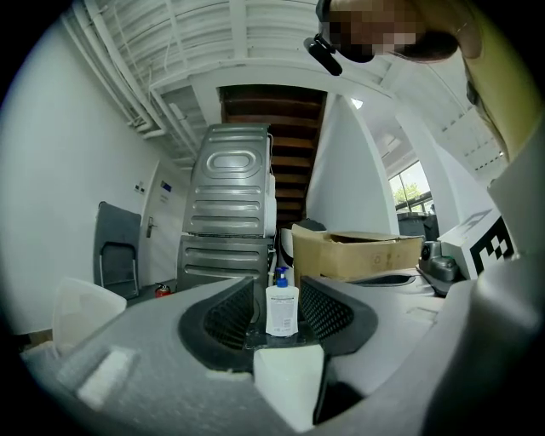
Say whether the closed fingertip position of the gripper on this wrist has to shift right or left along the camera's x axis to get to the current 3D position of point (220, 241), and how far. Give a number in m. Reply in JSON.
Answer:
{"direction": "left", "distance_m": 0.294}

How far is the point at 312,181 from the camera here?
1953 millimetres

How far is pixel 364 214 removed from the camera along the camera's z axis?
3.014ft

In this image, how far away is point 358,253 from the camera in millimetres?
389

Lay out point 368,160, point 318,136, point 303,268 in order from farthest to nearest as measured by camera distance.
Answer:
point 318,136
point 368,160
point 303,268

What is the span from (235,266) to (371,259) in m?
0.61

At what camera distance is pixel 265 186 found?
2.410 ft

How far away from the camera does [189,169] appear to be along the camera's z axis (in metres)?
2.35

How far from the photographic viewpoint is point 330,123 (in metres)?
1.38

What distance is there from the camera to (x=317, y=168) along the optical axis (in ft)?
5.96

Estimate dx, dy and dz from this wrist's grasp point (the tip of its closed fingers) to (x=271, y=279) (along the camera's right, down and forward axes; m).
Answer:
(-0.025, 0.278, 0.518)

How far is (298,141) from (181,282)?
1.89 m

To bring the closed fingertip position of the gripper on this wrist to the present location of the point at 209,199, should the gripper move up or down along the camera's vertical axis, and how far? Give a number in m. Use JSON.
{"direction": "up", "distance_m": 0.147}

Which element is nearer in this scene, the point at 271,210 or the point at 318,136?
the point at 271,210

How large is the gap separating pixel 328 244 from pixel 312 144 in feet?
5.28

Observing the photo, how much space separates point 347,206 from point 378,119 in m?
1.67

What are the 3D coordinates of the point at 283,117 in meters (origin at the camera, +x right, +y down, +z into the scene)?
(0.109, -1.246, 1.378)

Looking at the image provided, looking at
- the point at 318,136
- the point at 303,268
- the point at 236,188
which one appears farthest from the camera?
the point at 318,136

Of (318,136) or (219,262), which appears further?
(318,136)

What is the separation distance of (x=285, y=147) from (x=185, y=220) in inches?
58.53

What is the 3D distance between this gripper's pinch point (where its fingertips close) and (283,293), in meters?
0.26

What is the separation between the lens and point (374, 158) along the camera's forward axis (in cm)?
78.6

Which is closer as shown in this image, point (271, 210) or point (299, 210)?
point (271, 210)

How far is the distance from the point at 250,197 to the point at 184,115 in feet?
5.29

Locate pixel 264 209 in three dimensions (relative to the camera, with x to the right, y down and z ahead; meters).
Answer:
(-0.055, -0.039, 0.702)

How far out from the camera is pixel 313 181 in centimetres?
196.0

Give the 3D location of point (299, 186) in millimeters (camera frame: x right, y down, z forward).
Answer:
(412, -499, 2071)
